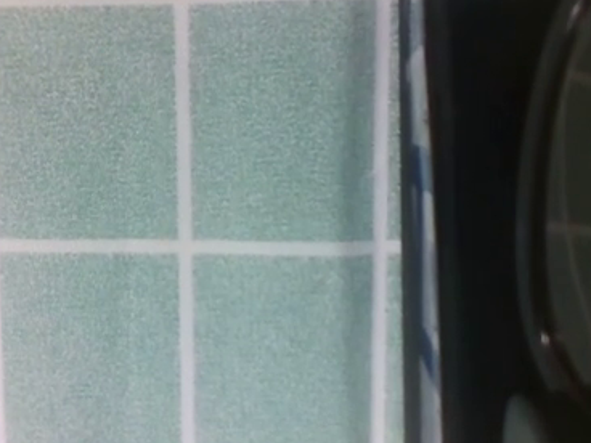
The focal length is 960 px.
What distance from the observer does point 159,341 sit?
19.5 centimetres

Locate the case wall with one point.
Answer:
(460, 207)

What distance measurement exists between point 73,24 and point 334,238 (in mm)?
67

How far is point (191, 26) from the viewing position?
0.190m

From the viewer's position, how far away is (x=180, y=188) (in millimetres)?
193

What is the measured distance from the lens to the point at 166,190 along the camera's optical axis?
0.193m

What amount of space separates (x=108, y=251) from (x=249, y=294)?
30 millimetres

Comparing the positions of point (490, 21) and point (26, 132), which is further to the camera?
point (26, 132)

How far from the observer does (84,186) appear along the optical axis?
19.4 cm

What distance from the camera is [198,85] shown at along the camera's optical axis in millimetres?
191

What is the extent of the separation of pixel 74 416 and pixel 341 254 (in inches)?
2.56

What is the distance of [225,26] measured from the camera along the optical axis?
0.190 metres

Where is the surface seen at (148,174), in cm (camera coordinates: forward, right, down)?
(19.3, -2.9, -1.0)

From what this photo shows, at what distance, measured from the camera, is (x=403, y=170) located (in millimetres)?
180

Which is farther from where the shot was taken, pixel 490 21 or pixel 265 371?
pixel 265 371

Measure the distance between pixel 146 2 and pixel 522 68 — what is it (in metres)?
0.083

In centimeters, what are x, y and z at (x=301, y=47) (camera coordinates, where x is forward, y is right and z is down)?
(18.9, 0.1, -3.4)
